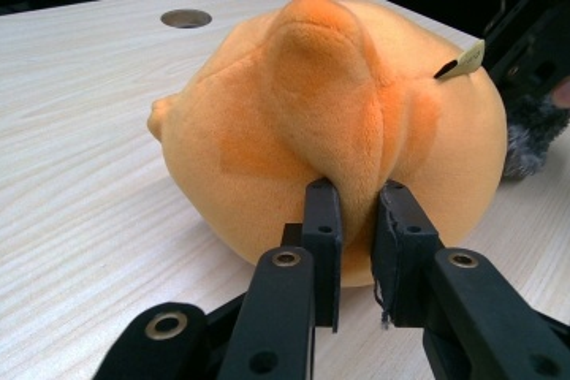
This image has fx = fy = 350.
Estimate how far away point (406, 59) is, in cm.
9.4
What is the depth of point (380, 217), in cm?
8.8
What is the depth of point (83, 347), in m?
0.136
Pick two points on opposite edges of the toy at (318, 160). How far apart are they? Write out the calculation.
Physical span ≈ 9.6 cm
Edges: (229, 242), (449, 42)
Span in pixels = √((449 − 229)² + (242 − 42)²) = 297 px
